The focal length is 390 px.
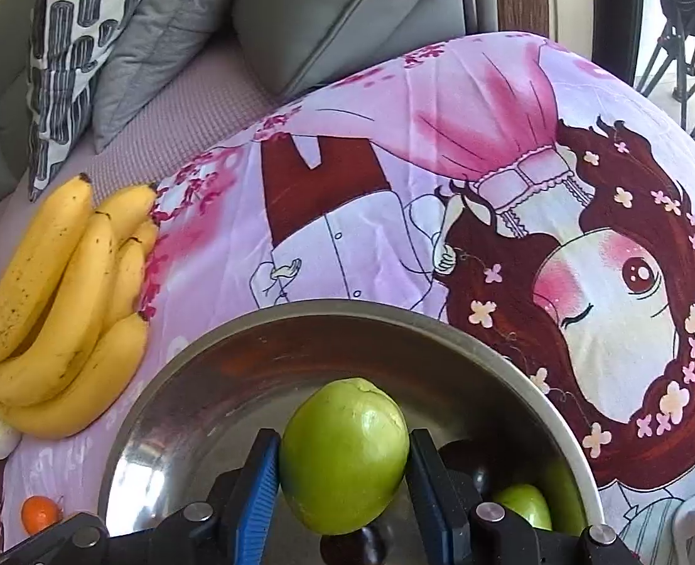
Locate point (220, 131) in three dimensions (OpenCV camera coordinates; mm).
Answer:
(-124, -155, 351)

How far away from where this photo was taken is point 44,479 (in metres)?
0.207

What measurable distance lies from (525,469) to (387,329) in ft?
0.262

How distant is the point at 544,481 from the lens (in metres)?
0.116

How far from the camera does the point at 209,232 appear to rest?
26.3 centimetres

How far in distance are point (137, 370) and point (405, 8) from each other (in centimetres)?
37.8

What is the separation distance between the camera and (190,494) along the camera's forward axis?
0.170 m

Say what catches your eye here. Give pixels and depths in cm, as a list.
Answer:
- green guava [344, 454]: 9.5 cm

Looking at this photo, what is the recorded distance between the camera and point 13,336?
0.181m

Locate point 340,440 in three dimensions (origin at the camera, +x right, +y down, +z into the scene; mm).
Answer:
(-2, 42, 96)

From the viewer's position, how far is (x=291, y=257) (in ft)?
0.743

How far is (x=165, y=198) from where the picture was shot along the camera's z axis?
0.316m

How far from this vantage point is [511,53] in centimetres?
26.7

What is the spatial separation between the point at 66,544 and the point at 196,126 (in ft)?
1.298

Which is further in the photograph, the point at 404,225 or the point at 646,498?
the point at 404,225

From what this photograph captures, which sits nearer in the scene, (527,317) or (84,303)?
(527,317)

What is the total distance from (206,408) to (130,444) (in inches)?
1.83

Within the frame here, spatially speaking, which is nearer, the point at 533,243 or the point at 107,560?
the point at 107,560
